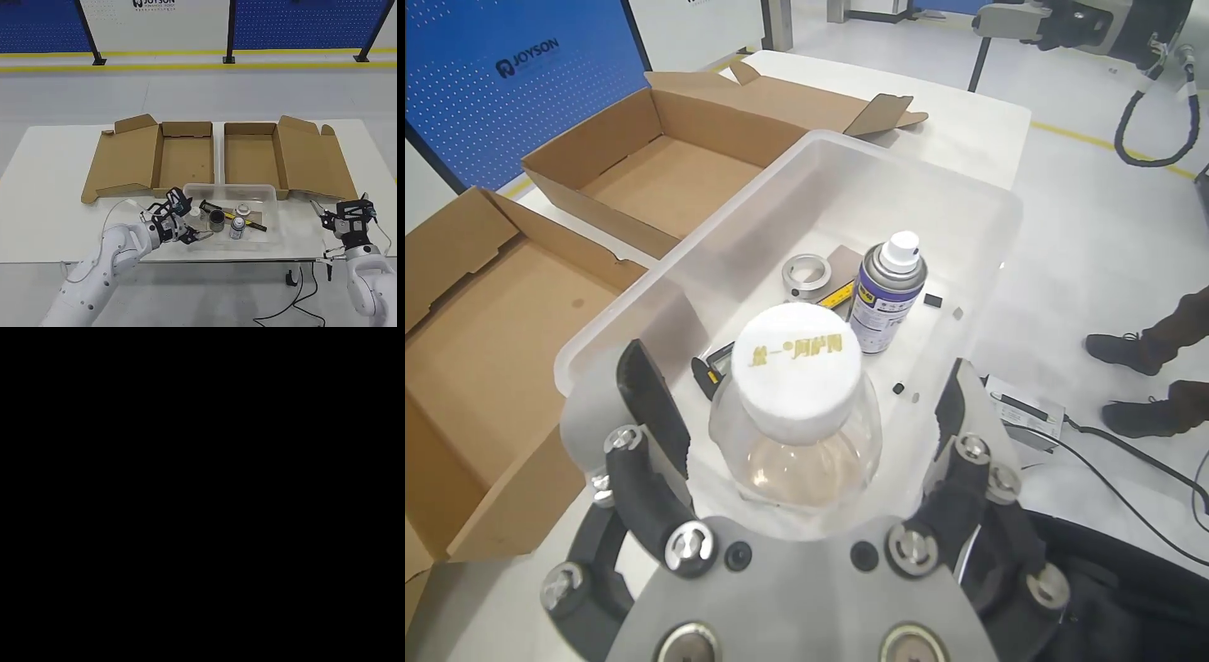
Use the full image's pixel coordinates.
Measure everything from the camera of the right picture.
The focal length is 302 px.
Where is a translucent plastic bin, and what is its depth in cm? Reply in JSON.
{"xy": [908, 166], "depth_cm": 25.3}
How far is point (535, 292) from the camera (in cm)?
31.0
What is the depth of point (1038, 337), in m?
1.07
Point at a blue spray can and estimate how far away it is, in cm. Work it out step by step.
Pixel: (885, 302)
Edges: (858, 275), (912, 306)
Span in pixels = sqrt((912 - 858)**2 + (306 - 275)**2) = 62 px
Physical span ~ 4.2 cm
Distance from the camera = focal length * physical span / span in pixels = 302 * 4.2 / 62 = 20.5 cm
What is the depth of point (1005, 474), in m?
0.08
